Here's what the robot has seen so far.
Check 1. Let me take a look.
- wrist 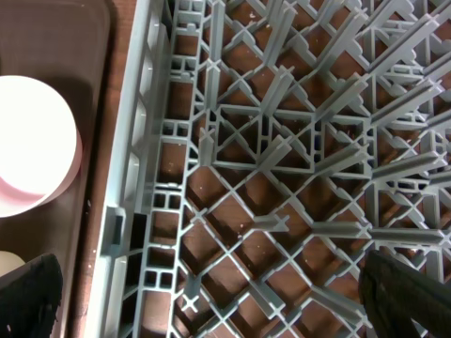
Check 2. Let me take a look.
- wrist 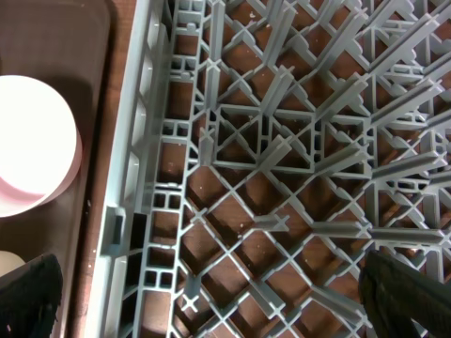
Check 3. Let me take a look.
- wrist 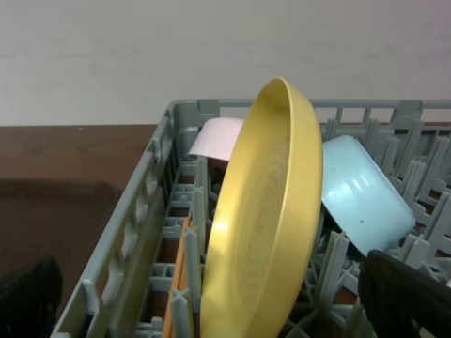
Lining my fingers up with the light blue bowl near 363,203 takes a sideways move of 12.6 centimeters right.
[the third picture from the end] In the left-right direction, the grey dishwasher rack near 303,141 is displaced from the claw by 9.1 centimeters right.
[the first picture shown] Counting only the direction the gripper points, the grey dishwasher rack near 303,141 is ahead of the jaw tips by 20.2 centimeters.
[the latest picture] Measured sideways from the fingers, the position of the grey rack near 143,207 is 5.8 centimeters left.
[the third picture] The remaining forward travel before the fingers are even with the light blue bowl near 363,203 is 14.0 centimeters.
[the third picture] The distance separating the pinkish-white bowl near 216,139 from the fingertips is 24.1 centimeters.
